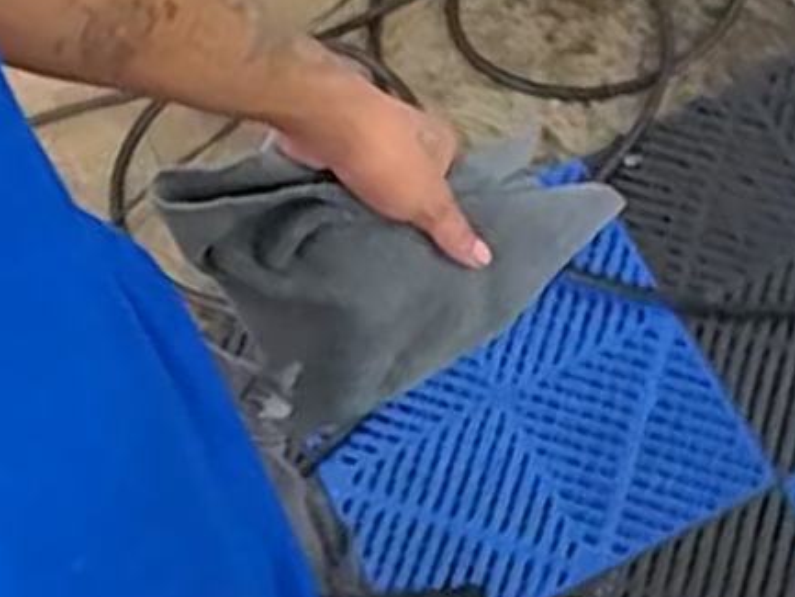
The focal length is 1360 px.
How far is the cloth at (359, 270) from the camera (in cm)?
69.4
